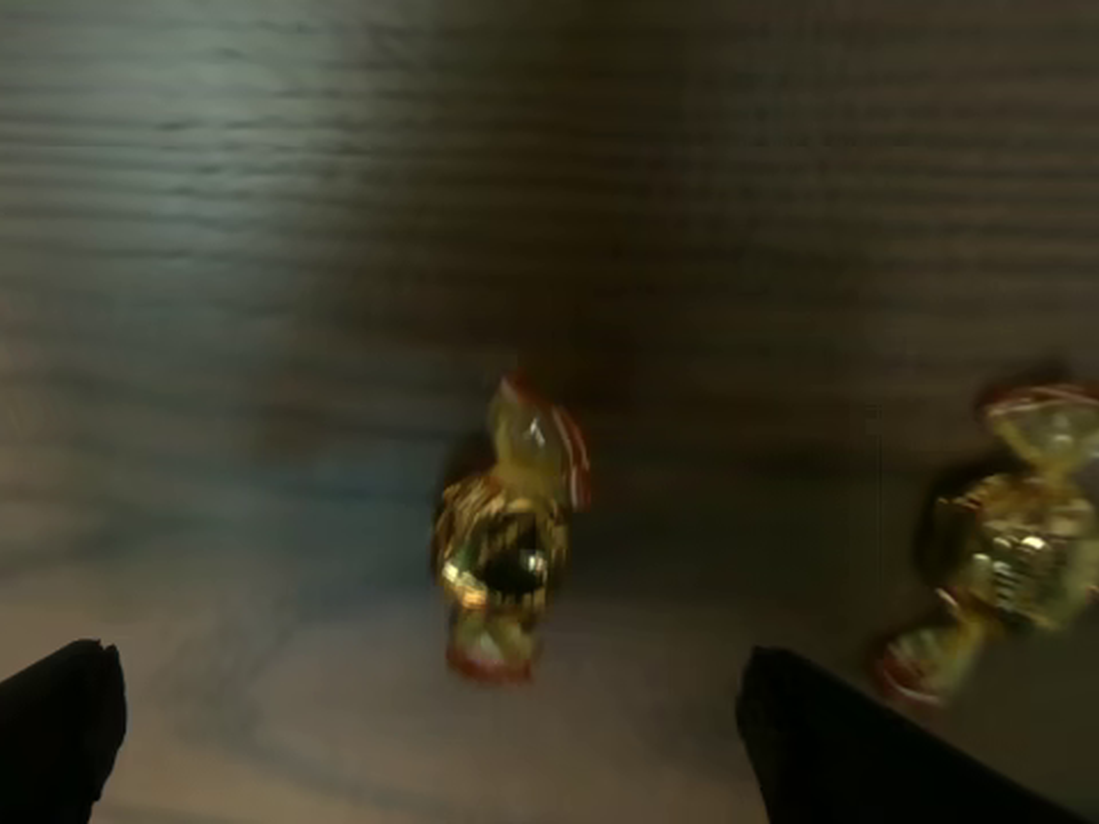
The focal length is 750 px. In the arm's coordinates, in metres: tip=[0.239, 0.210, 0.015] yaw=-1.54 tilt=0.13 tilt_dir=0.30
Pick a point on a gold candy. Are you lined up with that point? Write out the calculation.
Gold candy: pixel (509, 539)
Going straight down, the gripper lands at: (447, 582)
Gap right in the picture ≈ 0.009 m
Gap up in the picture ≈ 0.008 m
Picture right, in the arm's axes = (cos(yaw), sin(yaw)) = (cos(-1.54), sin(-1.54)) = (0.031, -1.000)
Picture up, in the arm's axes = (-sin(yaw), cos(yaw)) = (1.000, 0.031)
Move = gap right · picture right + gap up · picture up = 0.009 · (0.031, -1.000) + 0.008 · (1.000, 0.031) = (0.008, -0.009) m
New position = tip + move = (0.239, 0.210) + (0.008, -0.009) = (0.247, 0.201) m
Distance to move = √(0.008² + (-0.009)²) = 0.012 m
Lined up (within 0.02 m)? 0.012 < 0.02, so yes
